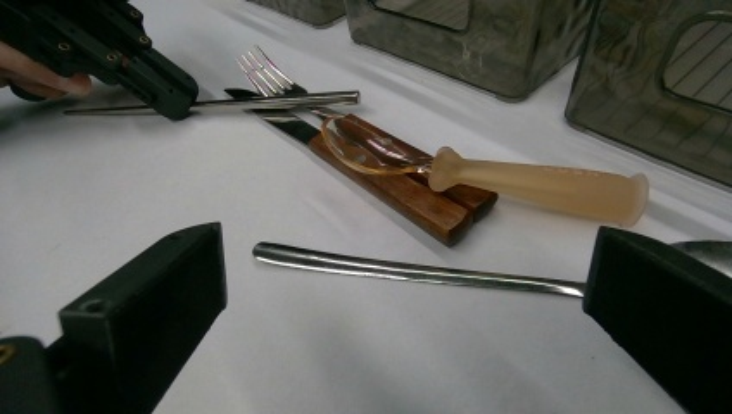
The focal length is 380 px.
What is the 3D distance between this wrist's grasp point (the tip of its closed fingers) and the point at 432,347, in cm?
4.6

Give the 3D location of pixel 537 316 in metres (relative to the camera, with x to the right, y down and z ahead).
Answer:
(0.059, 0.038, 0.129)

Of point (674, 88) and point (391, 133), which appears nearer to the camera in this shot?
point (674, 88)

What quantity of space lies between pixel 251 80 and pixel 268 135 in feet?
0.238

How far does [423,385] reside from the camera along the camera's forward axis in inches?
4.73

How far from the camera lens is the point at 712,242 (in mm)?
104

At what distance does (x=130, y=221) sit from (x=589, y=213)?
21.5 centimetres

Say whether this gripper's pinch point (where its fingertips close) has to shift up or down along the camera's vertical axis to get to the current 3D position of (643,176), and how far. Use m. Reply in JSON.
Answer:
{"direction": "up", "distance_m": 0.019}

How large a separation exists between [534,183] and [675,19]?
7.4 cm

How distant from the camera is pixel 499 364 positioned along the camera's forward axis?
0.120 meters

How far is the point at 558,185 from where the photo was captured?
14.3cm

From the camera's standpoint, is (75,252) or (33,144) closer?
(75,252)

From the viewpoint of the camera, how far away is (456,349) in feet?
0.413

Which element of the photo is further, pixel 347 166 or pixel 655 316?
pixel 347 166

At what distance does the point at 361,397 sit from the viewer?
0.396 ft

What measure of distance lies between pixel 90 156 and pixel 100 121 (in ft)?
0.137

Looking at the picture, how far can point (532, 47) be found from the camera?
0.606 feet

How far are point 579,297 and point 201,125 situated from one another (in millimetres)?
230

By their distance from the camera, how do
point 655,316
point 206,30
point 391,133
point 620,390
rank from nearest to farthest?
point 655,316, point 620,390, point 391,133, point 206,30

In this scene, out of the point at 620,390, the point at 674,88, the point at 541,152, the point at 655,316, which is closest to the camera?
the point at 655,316

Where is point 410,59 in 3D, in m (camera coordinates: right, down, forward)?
(0.029, -0.097, 0.246)

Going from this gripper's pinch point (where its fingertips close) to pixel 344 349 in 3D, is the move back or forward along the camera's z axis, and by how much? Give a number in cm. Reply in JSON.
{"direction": "forward", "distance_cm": 2.0}

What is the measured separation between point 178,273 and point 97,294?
0.013 meters

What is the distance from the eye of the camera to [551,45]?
194mm

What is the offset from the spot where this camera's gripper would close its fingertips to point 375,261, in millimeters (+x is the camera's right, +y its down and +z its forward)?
(-5, 16, 41)

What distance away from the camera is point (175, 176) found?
0.213 meters

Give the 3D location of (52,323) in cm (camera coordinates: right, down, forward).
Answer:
(-13.4, 5.0, 16.0)
